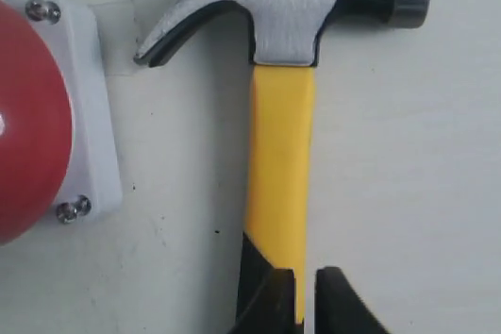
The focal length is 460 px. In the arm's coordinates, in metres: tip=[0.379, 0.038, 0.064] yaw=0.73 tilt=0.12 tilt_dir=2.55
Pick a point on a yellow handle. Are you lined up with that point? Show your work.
Yellow handle: pixel (280, 154)
Spot straight below the gripper: (307, 218)
Offset right in the image ≈ -0.011 m
Offset up in the image ≈ 0.026 m
Image right, in the arm's axes = (cos(yaw), sin(yaw)) = (cos(0.73), sin(0.73)) = (0.745, 0.667)
Image up, in the arm's axes = (-sin(yaw), cos(yaw)) = (-0.667, 0.745)
Move = offset right × image right + offset up × image up = -0.011 × (0.745, 0.667) + 0.026 × (-0.667, 0.745) = (-0.026, 0.012) m
Target = tip + move = (0.379, 0.038) + (-0.026, 0.012) = (0.353, 0.050) m
Length of the move = √((-0.026)² + 0.012²) = 0.029 m
Lined up (within 0.02 m)? 0.029 ≥ 0.02, so no
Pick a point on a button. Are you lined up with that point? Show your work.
Button: pixel (28, 135)
Spot straight below the gripper: (307, 218)
Offset right in the image ≈ -0.088 m
Offset up in the image ≈ 0.036 m
Image right, in the arm's axes = (cos(yaw), sin(yaw)) = (cos(0.73), sin(0.73)) = (0.745, 0.667)
Image up, in the arm's axes = (-sin(yaw), cos(yaw)) = (-0.667, 0.745)
Move = offset right × image right + offset up × image up = -0.088 × (0.745, 0.667) + 0.036 × (-0.667, 0.745) = (-0.090, -0.032) m
Target = tip + move = (0.379, 0.038) + (-0.090, -0.032) = (0.289, 0.006) m
Length of the move = √((-0.090)² + (-0.032)²) = 0.096 m
Lined up (within 0.02 m)? 0.096 ≥ 0.02, so no
